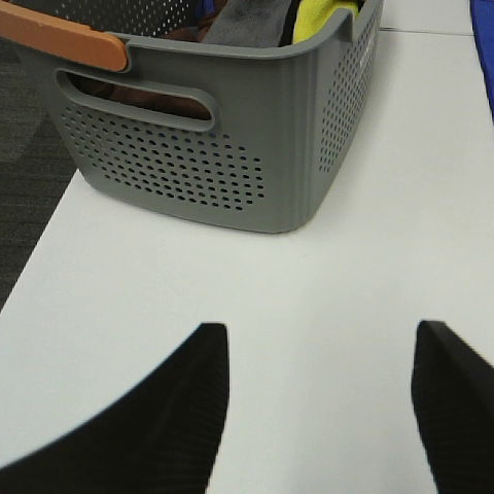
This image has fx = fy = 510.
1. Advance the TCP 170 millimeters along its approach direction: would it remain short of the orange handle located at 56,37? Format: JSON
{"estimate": true}
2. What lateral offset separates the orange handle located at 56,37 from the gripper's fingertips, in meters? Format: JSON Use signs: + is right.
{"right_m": -0.166}
